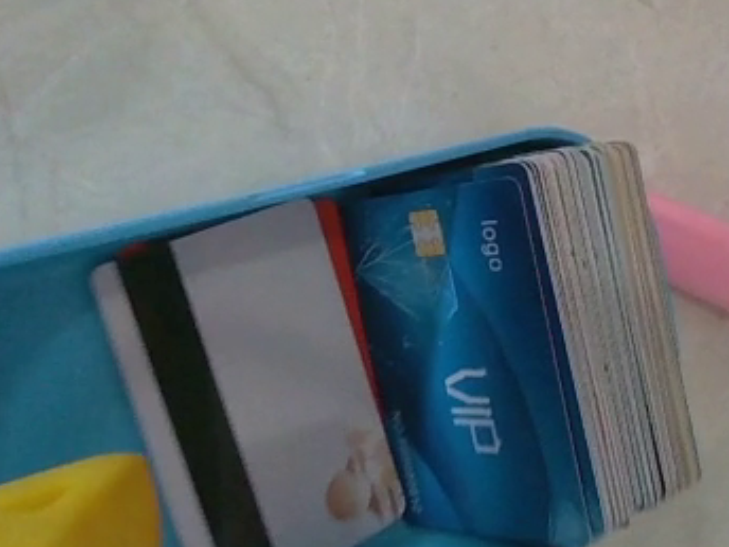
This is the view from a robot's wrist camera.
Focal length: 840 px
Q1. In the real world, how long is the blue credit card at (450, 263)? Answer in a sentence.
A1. My estimate is 8.5 centimetres.

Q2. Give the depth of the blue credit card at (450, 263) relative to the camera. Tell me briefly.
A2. Roughly 19.3 centimetres.

